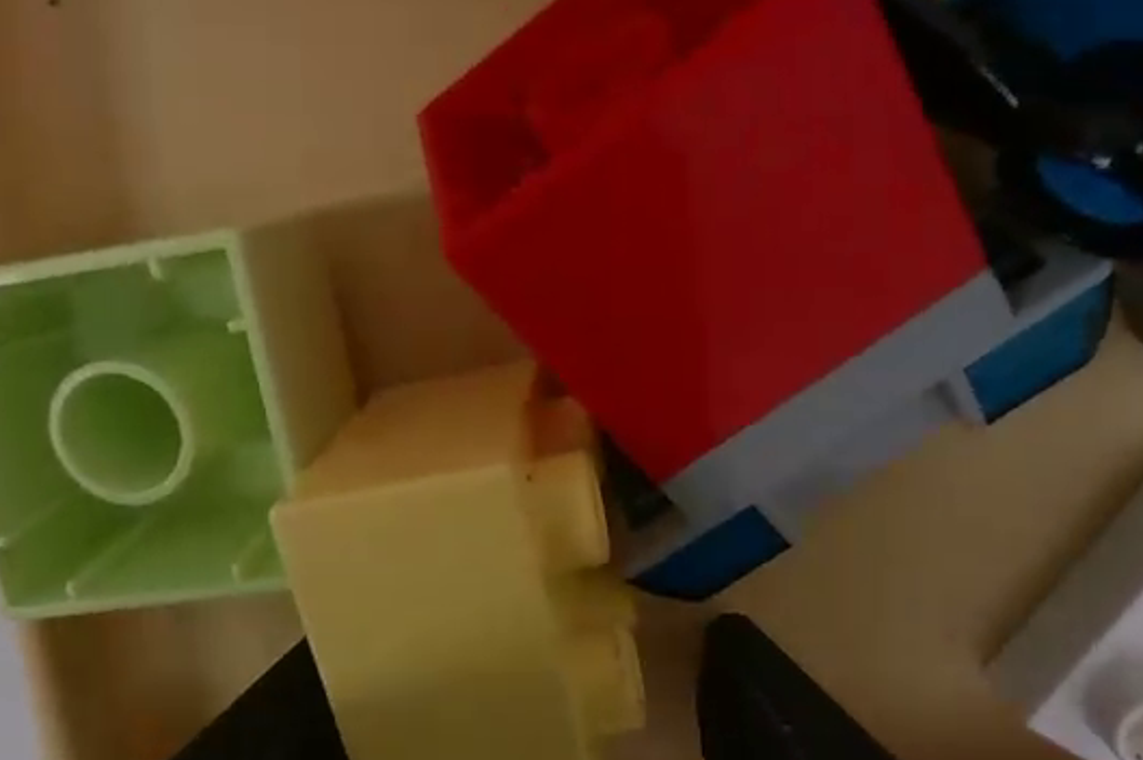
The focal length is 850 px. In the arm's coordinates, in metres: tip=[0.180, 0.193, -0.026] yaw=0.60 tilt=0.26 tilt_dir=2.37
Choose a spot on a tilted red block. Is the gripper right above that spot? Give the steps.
Tilted red block: at (746, 204)
Spot straight below the gripper: (530, 670)
Gap right in the picture ≈ 0.016 m
Gap up in the picture ≈ 0.052 m
Picture right, in the arm's axes = (cos(yaw), sin(yaw)) = (cos(0.60), sin(0.60)) = (0.825, 0.565)
Picture up, in the arm's axes = (-sin(yaw), cos(yaw)) = (-0.565, 0.825)
Move = gap right · picture right + gap up · picture up = 0.016 · (0.825, 0.565) + 0.052 · (-0.565, 0.825) = (-0.016, 0.052) m
Goal = tip + move = (0.180, 0.193) + (-0.016, 0.052) = (0.164, 0.245) m
Distance to move = √((-0.016)² + 0.052²) = 0.054 m
Lined up (within 0.02 m)? 0.054 ≥ 0.02, so no
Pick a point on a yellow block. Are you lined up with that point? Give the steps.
Yellow block: at (441, 638)
Spot straight below the gripper: (530, 670)
Gap right in the picture ≈ -0.006 m
Gap up in the picture ≈ 0.018 m
Picture right, in the arm's axes = (cos(yaw), sin(yaw)) = (cos(0.60), sin(0.60)) = (0.825, 0.565)
Picture up, in the arm's axes = (-sin(yaw), cos(yaw)) = (-0.565, 0.825)
Move = gap right · picture right + gap up · picture up = -0.006 · (0.825, 0.565) + 0.018 · (-0.565, 0.825) = (-0.015, 0.011) m
Goal = tip + move = (0.180, 0.193) + (-0.015, 0.011) = (0.165, 0.204) m
Distance to move = √((-0.015)² + 0.011²) = 0.019 m
Lined up (within 0.02 m)? 0.019 < 0.02, so yes
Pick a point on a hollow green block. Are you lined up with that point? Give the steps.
Hollow green block: at (122, 435)
Spot straight below the gripper: (530, 670)
Gap right in the picture ≈ -0.039 m
Gap up in the picture ≈ 0.030 m
Picture right, in the arm's axes = (cos(yaw), sin(yaw)) = (cos(0.60), sin(0.60)) = (0.825, 0.565)
Picture up, in the arm's axes = (-sin(yaw), cos(yaw)) = (-0.565, 0.825)
Move = gap right · picture right + gap up · picture up = -0.039 · (0.825, 0.565) + 0.030 · (-0.565, 0.825) = (-0.049, 0.003) m
Goal = tip + move = (0.180, 0.193) + (-0.049, 0.003) = (0.131, 0.196) m
Distance to move = √((-0.049)² + 0.003²) = 0.049 m
Lined up (within 0.02 m)? 0.049 ≥ 0.02, so no
